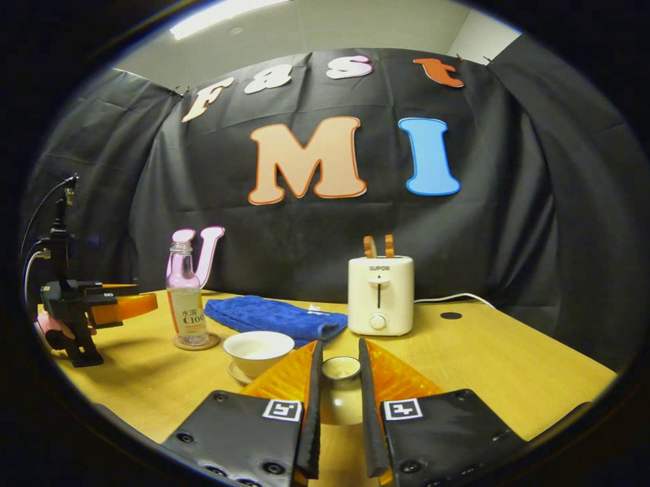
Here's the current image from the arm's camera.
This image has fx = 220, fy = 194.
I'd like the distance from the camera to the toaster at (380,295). 382 mm
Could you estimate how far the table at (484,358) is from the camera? 221 mm
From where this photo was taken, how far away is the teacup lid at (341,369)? 112 mm
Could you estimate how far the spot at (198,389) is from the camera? 180 mm
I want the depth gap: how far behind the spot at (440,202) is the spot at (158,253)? 260 mm
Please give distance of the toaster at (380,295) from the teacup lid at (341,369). 287 mm
